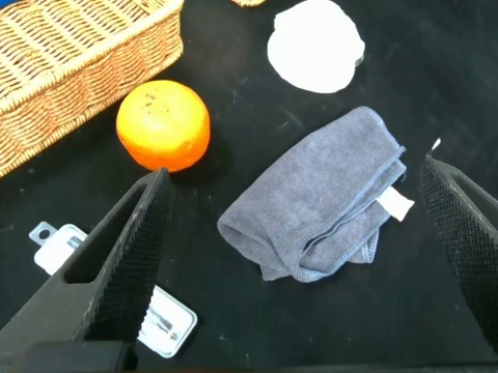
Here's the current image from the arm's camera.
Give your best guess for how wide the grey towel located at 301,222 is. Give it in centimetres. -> That'd be about 11.8 cm.
